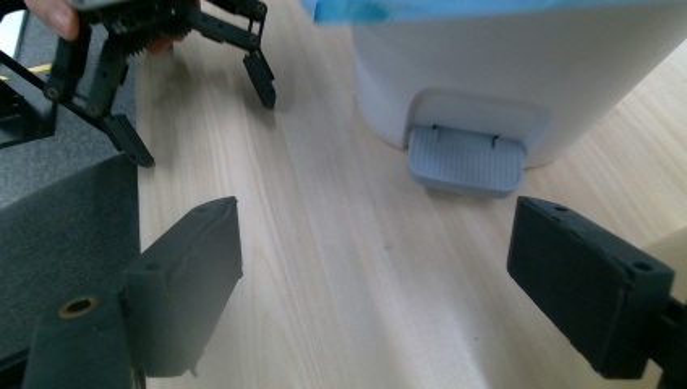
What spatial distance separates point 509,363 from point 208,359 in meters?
0.163

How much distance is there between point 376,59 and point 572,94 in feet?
0.326

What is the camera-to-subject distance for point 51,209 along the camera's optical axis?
0.320 meters

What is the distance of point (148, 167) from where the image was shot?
0.242m

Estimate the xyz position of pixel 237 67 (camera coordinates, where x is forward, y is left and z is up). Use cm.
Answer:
(29.8, 8.9, 10.7)

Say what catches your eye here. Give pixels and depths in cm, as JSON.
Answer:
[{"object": "white pedal bin", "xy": [519, 65], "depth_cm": 15.8}]

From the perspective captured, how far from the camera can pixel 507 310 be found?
0.198 meters

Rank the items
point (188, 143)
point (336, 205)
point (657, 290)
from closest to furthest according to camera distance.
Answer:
1. point (657, 290)
2. point (336, 205)
3. point (188, 143)

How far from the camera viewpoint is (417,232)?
222 mm

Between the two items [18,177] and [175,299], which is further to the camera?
[18,177]

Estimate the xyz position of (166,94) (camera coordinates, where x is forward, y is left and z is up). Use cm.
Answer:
(28.7, 14.5, 8.1)

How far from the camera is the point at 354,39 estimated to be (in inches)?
8.08

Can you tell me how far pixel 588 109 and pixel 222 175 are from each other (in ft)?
0.740

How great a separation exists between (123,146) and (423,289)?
0.213 m

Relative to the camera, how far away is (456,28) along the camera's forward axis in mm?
147

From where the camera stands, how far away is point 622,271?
0.214 feet

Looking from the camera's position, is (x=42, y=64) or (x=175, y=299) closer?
(x=175, y=299)

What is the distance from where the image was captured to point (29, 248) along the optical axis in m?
0.298
